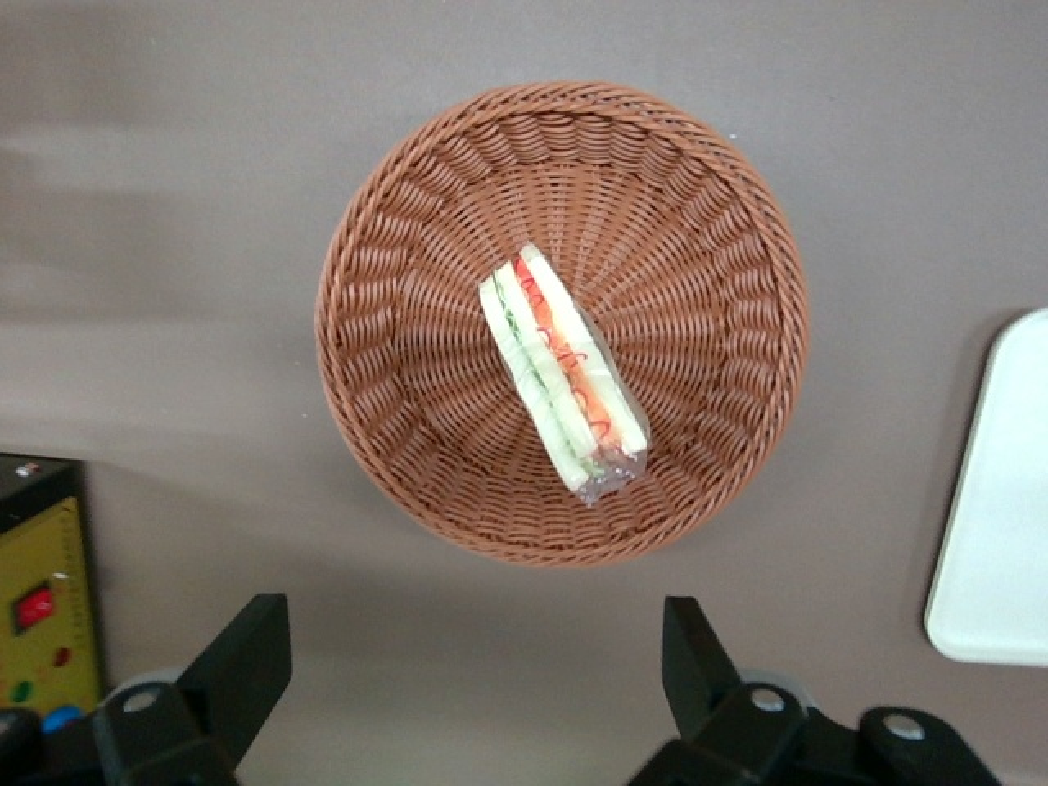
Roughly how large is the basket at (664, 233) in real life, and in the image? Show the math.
True size ≈ 28.9 cm
Edge pixels: (316, 323), (806, 323)
Size in pixels = 806 - 316 = 490 px
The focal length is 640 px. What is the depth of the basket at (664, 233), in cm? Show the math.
Depth = focal length * true size / size in pixels = 640 * 28.9 / 490 = 37.7 cm
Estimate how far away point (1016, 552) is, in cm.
46.0
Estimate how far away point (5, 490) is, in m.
0.41
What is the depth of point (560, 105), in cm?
33.9
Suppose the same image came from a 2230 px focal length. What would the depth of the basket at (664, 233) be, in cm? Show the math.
Depth = focal length * true size / size in pixels = 2230 * 28.9 / 490 = 131.5 cm
